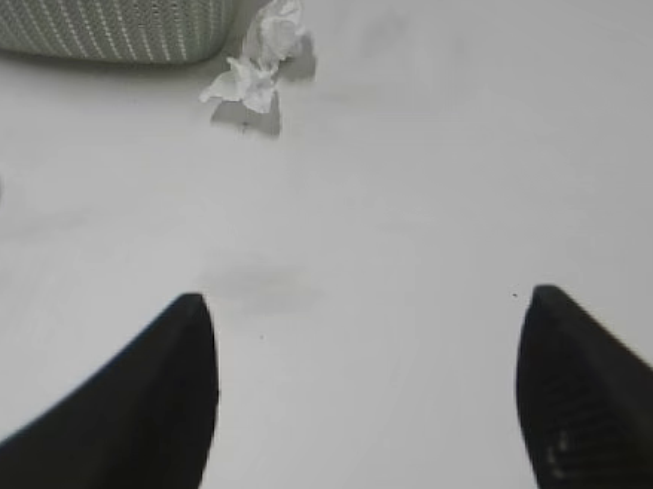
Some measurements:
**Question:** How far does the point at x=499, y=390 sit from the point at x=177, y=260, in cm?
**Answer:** I get 17.7 centimetres.

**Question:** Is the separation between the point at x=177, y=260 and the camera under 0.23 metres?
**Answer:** no

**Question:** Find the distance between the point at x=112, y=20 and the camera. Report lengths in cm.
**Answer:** The point at x=112, y=20 sits about 43.5 centimetres away.

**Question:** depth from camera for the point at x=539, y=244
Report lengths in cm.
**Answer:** Somewhere near 37.8 centimetres.

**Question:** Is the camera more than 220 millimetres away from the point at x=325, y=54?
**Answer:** yes

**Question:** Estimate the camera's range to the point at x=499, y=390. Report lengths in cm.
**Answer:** 33.2 centimetres.

